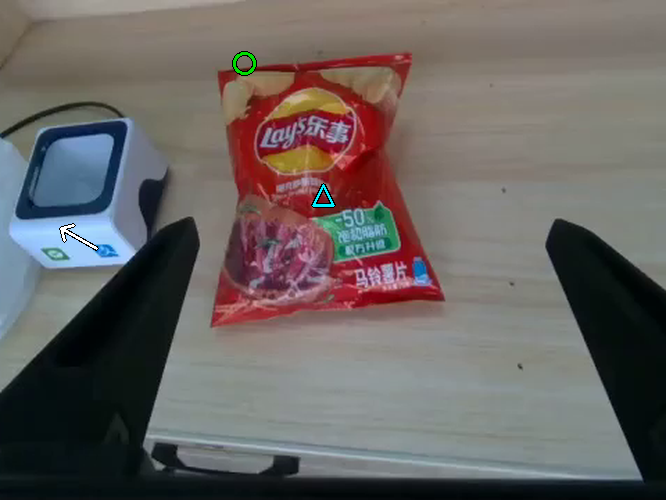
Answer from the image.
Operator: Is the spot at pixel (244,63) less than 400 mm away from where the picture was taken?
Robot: no
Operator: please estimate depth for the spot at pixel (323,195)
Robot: Roughly 338 mm.
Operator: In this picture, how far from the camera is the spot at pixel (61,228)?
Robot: 343 mm, roughly.
